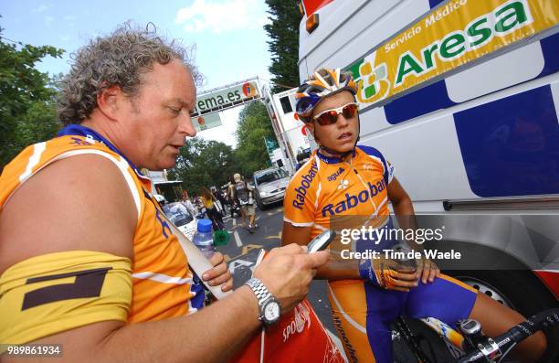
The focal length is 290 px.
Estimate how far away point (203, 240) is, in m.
1.576
